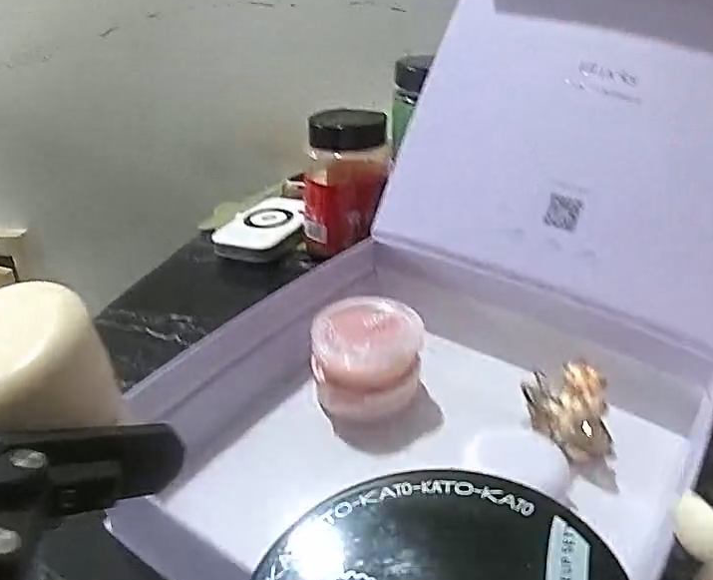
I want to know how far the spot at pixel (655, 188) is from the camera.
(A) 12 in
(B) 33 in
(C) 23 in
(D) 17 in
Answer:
(A) 12 in
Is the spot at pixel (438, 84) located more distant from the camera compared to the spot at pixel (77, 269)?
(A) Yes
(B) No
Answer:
(B) No
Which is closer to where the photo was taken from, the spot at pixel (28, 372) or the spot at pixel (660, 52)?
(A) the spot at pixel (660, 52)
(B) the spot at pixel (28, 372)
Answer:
(B) the spot at pixel (28, 372)
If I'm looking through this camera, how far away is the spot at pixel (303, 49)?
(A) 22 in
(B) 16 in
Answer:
(A) 22 in
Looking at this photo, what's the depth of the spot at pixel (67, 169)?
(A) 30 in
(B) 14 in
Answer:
(A) 30 in
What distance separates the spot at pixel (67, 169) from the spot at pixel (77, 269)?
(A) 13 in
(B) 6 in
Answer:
(B) 6 in
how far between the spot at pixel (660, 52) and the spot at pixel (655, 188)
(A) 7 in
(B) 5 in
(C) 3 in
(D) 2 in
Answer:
(C) 3 in
